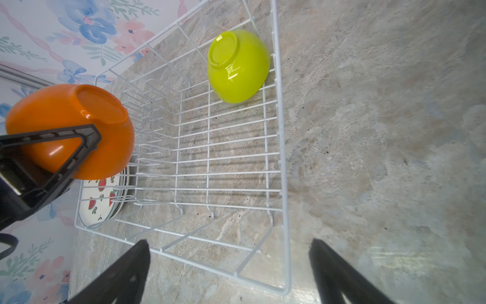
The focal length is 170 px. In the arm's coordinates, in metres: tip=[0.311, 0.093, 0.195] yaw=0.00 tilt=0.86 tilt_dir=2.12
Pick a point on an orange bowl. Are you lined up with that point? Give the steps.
Orange bowl: pixel (52, 110)
Where the gripper would land if it went straight down: (293, 215)
Error right in the picture ≈ -0.169 m
Error up in the picture ≈ 0.103 m
Picture right, in the arm's axes = (cos(yaw), sin(yaw)) = (cos(0.00), sin(0.00)) = (1.000, 0.000)
Picture up, in the arm's axes = (-sin(yaw), cos(yaw)) = (0.000, 1.000)
Move = error right * picture right + error up * picture up = -0.169 * (1.000, 0.000) + 0.103 * (0.000, 1.000) = (-0.169, 0.103) m
New position = tip + move = (0.311, 0.093) + (-0.169, 0.103) = (0.142, 0.196) m
Length of the move = sqrt((-0.169)^2 + 0.103^2) = 0.198 m
Lined up (within 0.02 m)? 0.198 >= 0.02, so no
